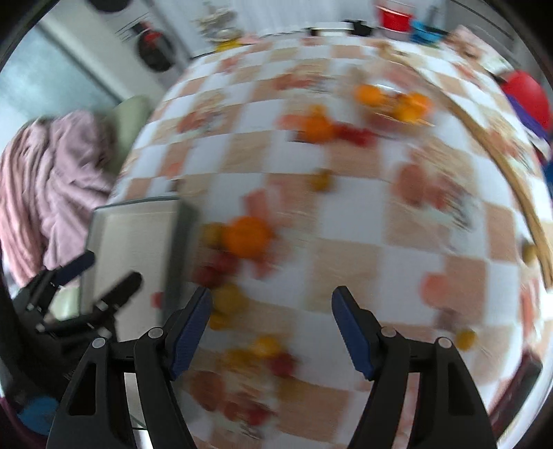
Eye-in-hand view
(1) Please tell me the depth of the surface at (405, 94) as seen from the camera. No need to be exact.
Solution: approx. 17 cm
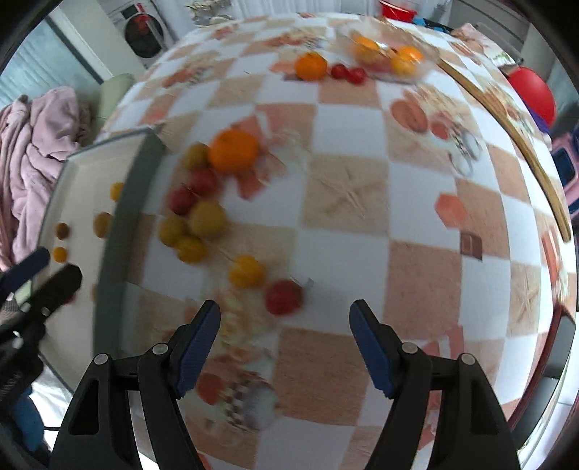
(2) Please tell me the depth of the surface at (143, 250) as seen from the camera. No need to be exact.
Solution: approx. 17 cm
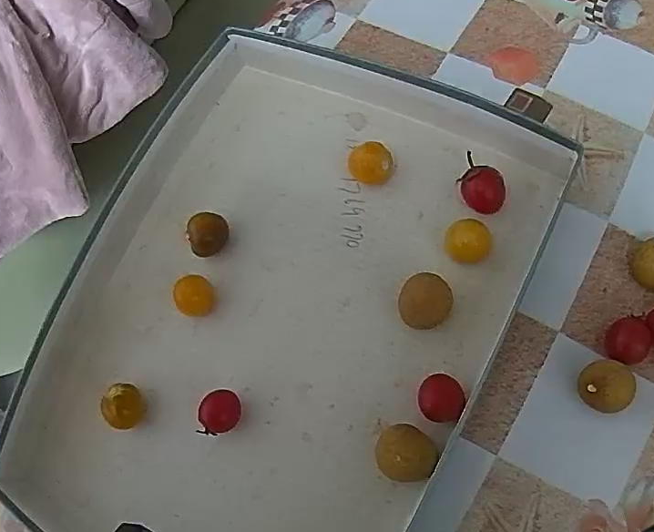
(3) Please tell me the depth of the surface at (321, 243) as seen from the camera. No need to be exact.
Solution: approx. 28 cm
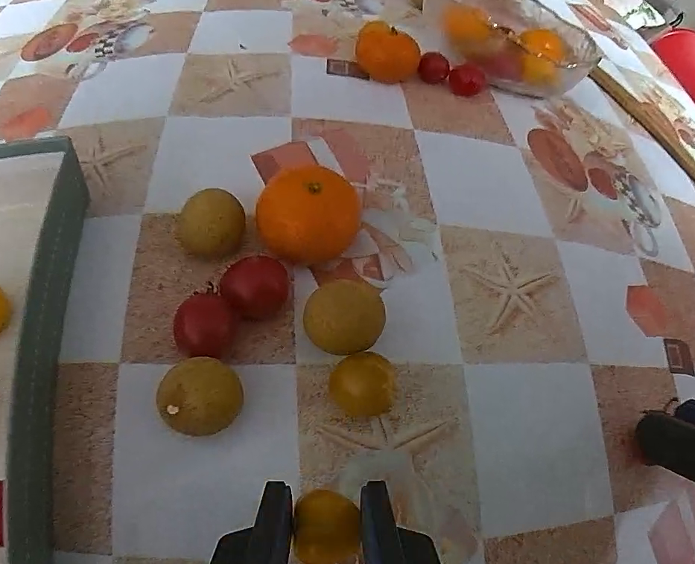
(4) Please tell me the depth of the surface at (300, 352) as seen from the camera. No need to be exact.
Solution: approx. 16 cm
